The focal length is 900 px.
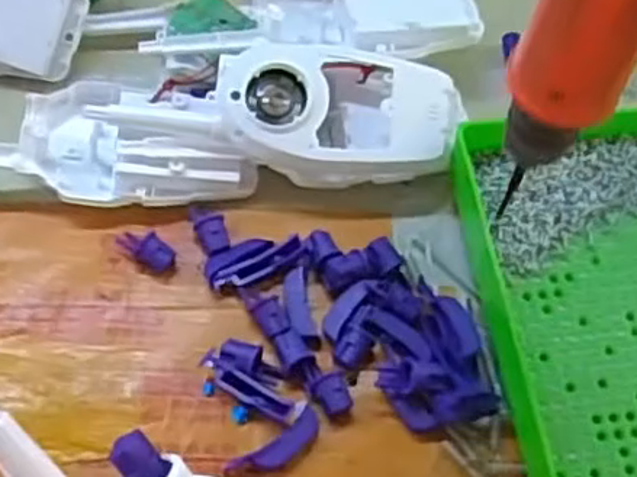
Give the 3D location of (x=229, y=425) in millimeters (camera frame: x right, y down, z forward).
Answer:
(-37, 77, 373)

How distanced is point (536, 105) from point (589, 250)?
0.152 meters

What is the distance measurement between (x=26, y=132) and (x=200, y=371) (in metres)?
0.138

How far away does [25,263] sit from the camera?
1.318 ft

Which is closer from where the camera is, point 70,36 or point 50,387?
point 50,387

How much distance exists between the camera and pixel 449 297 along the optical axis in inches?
15.61

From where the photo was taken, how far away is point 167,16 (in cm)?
45.6

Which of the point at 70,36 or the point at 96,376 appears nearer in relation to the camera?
the point at 96,376

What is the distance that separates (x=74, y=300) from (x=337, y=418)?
125 millimetres

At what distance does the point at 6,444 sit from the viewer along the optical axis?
236 mm

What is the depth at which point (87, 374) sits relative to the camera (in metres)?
0.377

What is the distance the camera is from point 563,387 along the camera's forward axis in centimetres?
37.9

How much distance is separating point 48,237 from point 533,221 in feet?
0.722

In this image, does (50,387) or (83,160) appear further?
(83,160)

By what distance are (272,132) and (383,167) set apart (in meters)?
0.053

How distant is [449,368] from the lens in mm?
376

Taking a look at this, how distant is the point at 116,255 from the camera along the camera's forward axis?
0.405m

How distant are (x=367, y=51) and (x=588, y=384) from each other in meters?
0.179

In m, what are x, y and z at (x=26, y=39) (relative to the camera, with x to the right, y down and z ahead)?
(-0.145, -0.099, 0.438)

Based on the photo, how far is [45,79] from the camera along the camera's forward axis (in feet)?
1.467

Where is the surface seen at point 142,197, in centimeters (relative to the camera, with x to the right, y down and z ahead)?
(-8.0, -1.9, 40.8)
